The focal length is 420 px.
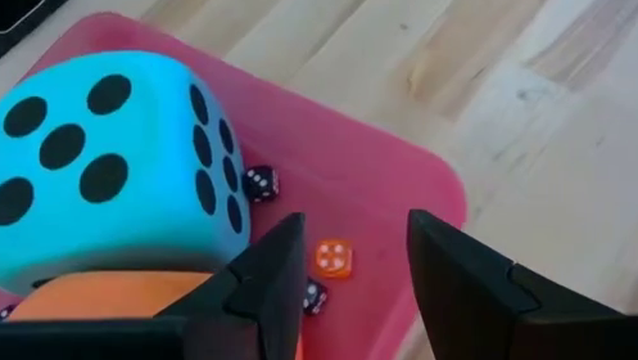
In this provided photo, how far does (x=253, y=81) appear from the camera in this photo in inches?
9.38

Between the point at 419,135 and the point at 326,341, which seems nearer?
the point at 326,341

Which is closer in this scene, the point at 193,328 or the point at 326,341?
the point at 193,328

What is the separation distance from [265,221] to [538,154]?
0.133 metres

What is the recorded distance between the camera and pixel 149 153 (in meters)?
0.135

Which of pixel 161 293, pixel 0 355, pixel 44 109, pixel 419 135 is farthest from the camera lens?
pixel 419 135

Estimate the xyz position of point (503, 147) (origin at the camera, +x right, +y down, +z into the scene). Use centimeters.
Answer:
(8.8, -1.6, 19.7)

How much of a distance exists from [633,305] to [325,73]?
0.578 ft

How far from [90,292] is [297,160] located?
0.116 metres

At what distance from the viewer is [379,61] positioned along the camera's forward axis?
22.9 cm

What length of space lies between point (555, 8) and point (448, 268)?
0.683ft

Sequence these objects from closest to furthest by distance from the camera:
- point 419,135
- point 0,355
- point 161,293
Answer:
point 0,355 < point 161,293 < point 419,135

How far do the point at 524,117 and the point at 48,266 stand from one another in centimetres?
20.6

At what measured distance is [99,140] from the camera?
0.458ft

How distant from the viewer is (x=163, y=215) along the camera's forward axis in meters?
0.132

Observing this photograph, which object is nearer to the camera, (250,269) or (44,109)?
(250,269)

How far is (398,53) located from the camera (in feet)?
0.749

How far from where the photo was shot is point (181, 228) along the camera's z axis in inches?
5.40

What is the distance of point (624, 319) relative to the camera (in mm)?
40

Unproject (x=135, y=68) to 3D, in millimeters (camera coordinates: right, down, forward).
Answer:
(-67, -41, 152)

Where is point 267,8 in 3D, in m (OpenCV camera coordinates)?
(-0.032, -0.108, 0.259)

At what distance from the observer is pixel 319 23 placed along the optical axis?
246 millimetres

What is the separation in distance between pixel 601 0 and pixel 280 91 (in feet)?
0.594
